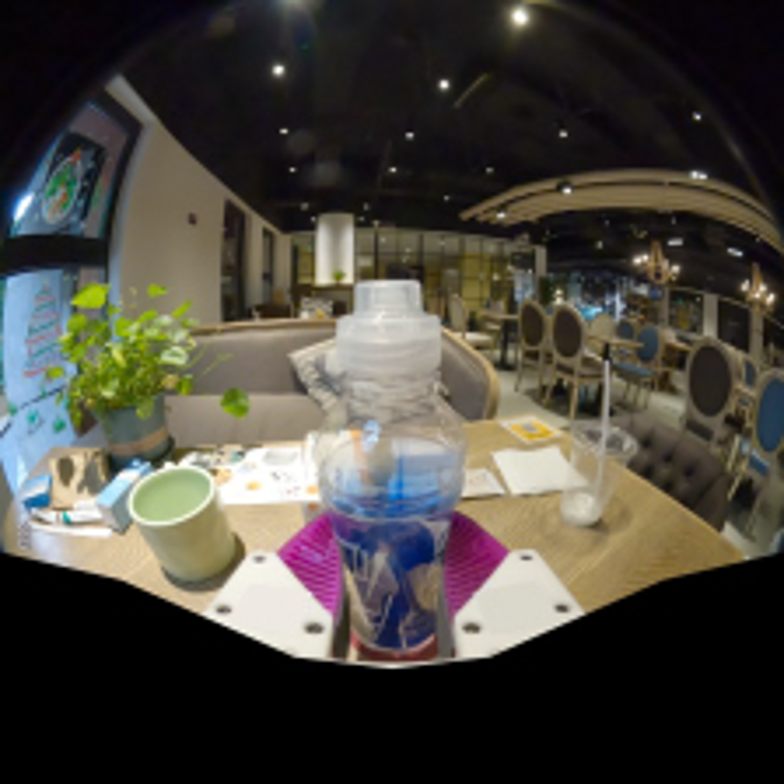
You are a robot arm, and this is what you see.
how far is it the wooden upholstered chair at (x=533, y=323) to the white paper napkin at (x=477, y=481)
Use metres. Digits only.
2.819

